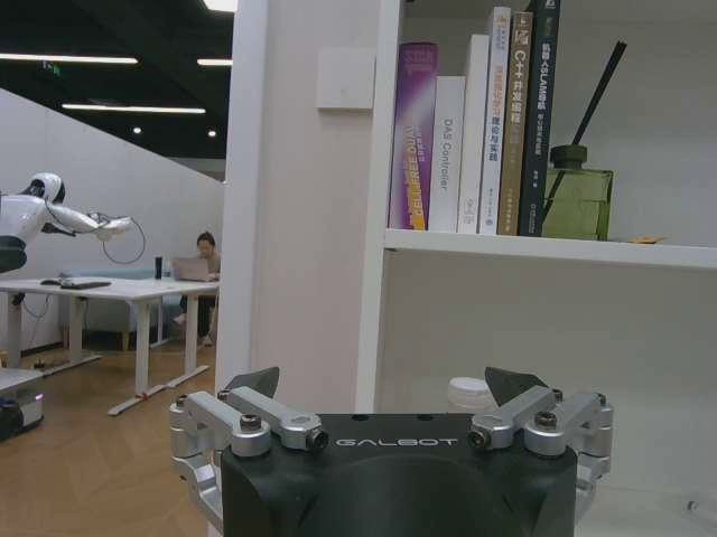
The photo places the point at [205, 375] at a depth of three thousand four hundred twenty-one millimetres.
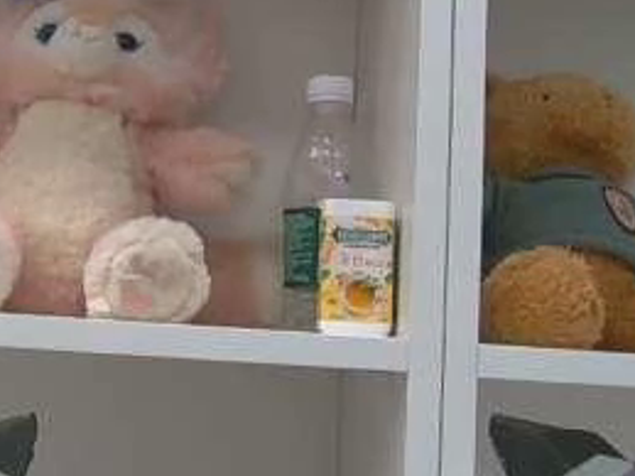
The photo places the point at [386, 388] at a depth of five hundred eighty-four millimetres.
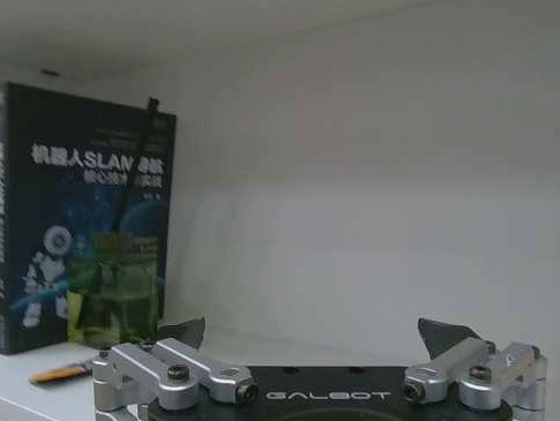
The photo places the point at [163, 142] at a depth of five hundred forty-six millimetres.
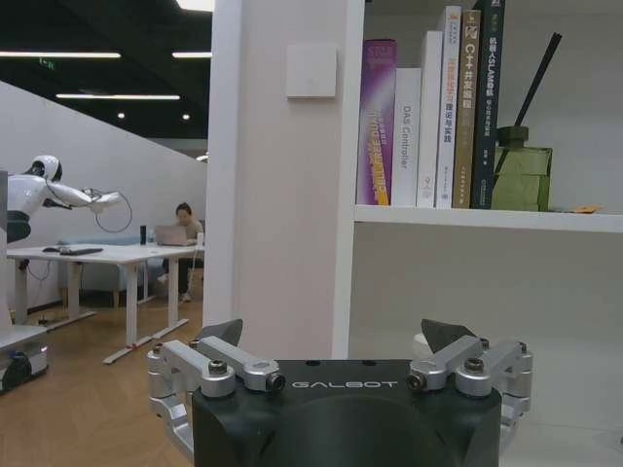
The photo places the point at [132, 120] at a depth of five thousand eight hundred twenty-one millimetres.
